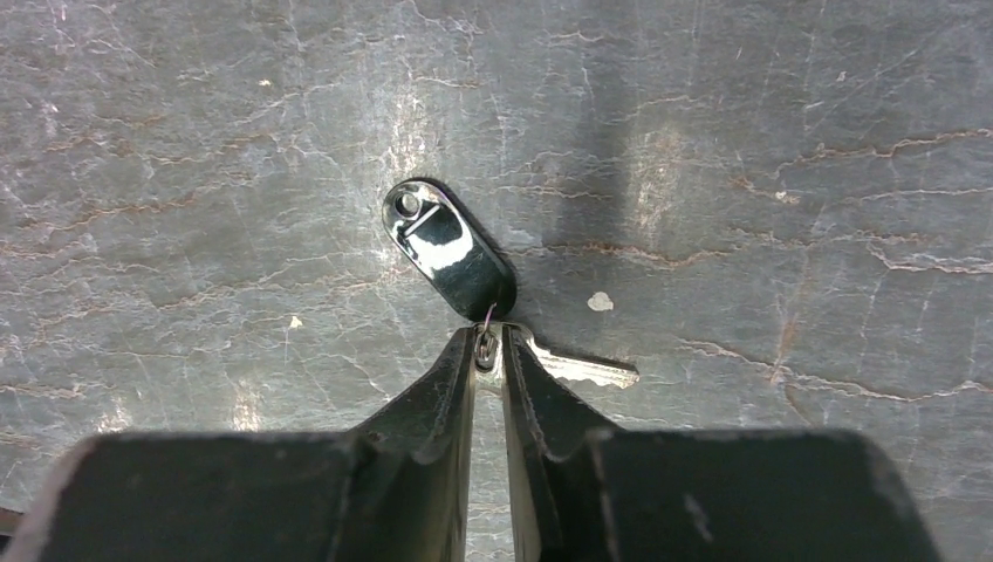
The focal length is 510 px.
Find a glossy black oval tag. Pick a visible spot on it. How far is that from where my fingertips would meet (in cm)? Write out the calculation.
Where the fingertips would meet: pixel (487, 342), depth ≈ 14.9 cm
Glossy black oval tag: pixel (432, 228), depth ≈ 14.5 cm
Ahead = object depth - fingertip depth = 14.5 - 14.9 = -0.4 cm
Right of the fingertips ≈ -1.6 cm
Down from the fingertips ≈ -3.3 cm
Total distance = √(ahead² + right² + down²) = √((-0.4)² + (-1.6)² + (-3.3)²) = 3.7 cm
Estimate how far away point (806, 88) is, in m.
0.120
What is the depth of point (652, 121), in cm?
12.8
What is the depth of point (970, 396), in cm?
14.1
